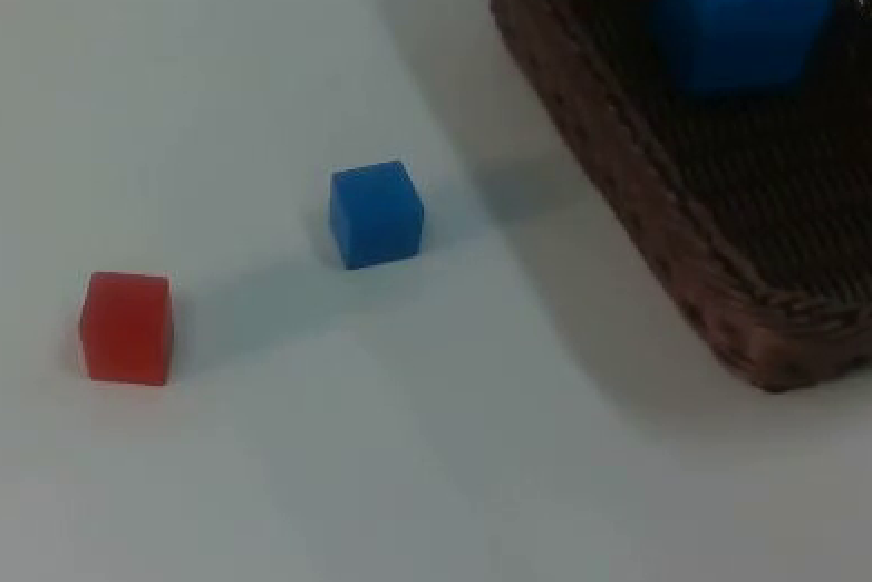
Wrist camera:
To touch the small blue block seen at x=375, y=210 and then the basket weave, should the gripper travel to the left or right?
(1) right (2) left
1

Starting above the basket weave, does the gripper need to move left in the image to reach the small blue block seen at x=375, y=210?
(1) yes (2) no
1

